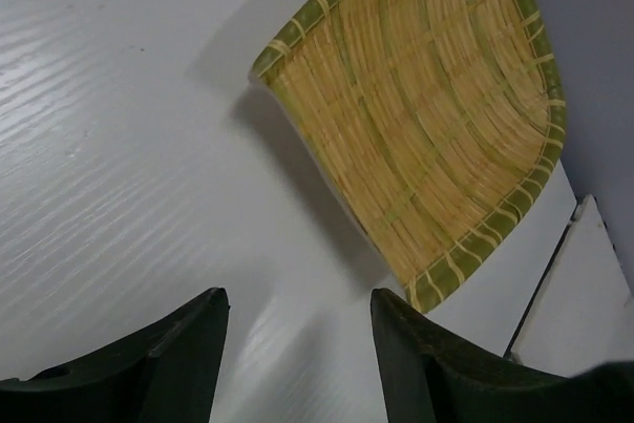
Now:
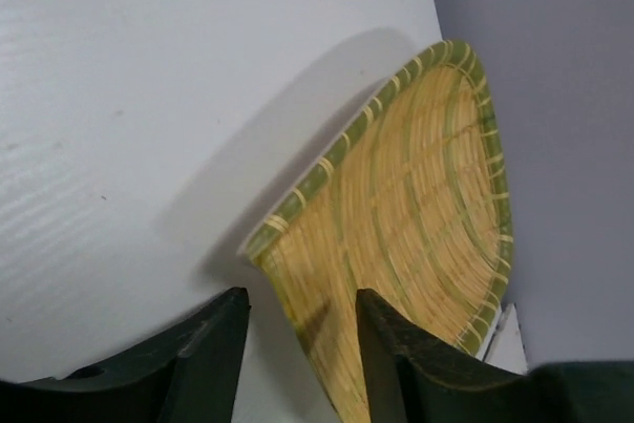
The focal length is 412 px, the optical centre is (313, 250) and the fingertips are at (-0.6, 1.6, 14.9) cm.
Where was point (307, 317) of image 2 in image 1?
[323, 141]
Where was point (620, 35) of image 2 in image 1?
out of view
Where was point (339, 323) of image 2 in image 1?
[361, 157]
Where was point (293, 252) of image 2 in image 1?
[300, 79]
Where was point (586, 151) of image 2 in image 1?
out of view
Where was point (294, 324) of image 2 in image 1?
[310, 143]
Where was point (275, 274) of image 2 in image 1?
[285, 96]
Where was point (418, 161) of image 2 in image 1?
[441, 29]
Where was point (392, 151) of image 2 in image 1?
[406, 16]
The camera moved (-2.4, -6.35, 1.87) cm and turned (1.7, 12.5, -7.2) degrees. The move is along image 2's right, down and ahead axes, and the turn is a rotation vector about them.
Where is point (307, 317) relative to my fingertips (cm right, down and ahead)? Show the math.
Match in image 1: (323, 141)
Lens distortion: small
Corrected for the turn = (323, 141) rotated by (-1.7, -12.5, 7.2) degrees = (246, 149)
Parallax in y = 149 − 317 = -168 px
Pixels from centre = 149 − 250 = -101 px
Depth = (focal length × move down − pixels from centre × move ahead) / parallax = (412 × (-6.35) − (-101) × 1.87) / (-168) = (-2616.2 − (-188.87)) / (-168) = -2427.33 / (-168) = 14.4 cm
Right of the camera = (x − centre x) × depth / focal length = (307 − 313) × 14.4 / 412 = -0.2 cm
Down from the camera = (y − centre y) × depth / focal length = (317 − 250) × 14.4 / 412 = 2.3 cm
Offset = (right, down, depth) − fingertips = (-0.2, 2.3, 14.4) − (-0.6, 1.6, 14.9) = (0.4, 0.7, -0.5) cm
Between the fingers? yes
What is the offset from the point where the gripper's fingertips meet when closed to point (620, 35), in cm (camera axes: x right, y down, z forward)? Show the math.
Match in image 1: out of view, so can't triangulate
Estimated depth ≈ 24.7 cm
Right of the camera ≈ 18.6 cm
Down from the camera ≈ -13.1 cm
Offset = (right, down, depth) − fingertips = (18.6, -13.1, 24.7) − (-0.6, 1.6, 14.9) = (19.2, -14.7, 9.8) cm
Between the fingers? no
